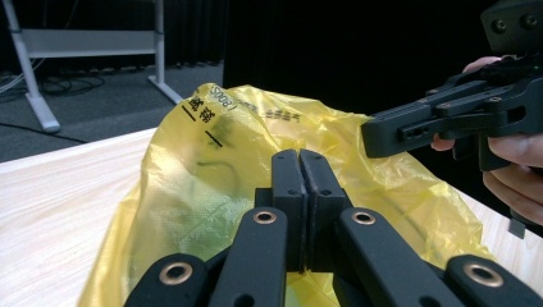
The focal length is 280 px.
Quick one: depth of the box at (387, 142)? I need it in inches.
I can't see the box here.
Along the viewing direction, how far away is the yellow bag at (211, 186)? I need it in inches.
5.6 inches
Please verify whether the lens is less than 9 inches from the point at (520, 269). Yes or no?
no
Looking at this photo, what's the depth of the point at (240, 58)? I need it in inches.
59.7 inches
